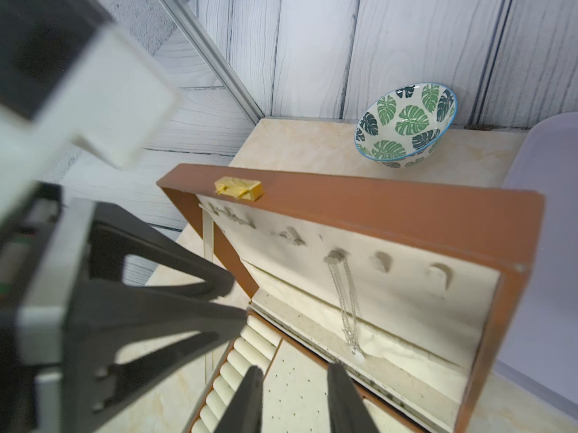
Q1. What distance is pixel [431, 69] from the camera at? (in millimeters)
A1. about 315 millimetres

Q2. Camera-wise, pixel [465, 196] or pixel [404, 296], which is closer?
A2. pixel [465, 196]

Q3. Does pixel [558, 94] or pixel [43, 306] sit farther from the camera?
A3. pixel [558, 94]

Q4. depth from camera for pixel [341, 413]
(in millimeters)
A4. about 69 millimetres

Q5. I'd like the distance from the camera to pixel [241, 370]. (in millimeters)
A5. about 247 millimetres

